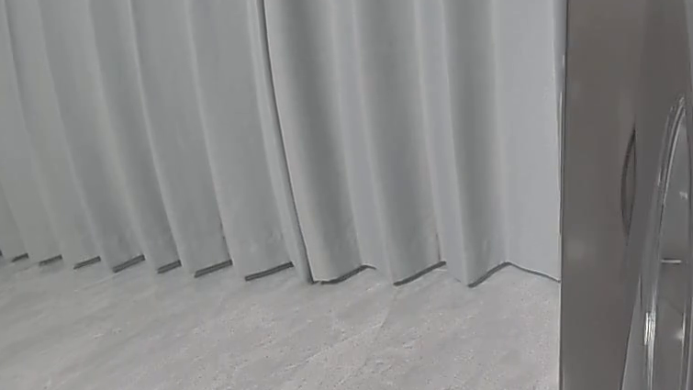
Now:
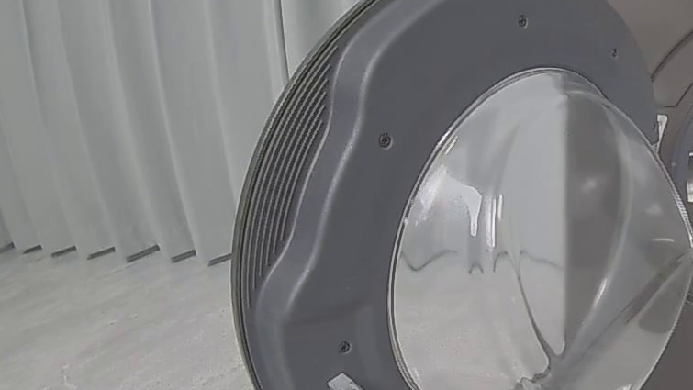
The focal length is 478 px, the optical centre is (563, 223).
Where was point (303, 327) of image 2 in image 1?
moved
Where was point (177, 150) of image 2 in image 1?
[160, 158]
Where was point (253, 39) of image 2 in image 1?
[237, 41]
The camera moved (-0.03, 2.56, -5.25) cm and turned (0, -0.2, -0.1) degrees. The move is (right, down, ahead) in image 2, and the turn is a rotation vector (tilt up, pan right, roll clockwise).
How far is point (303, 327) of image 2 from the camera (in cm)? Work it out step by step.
Match in image 1: it moved, so can't triangulate
Depth by eye ≈ 23.9 cm
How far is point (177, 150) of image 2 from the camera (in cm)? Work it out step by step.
Match in image 1: (160, 158)
Lens distortion: too large to triangulate
Depth by eye ≈ 104.0 cm
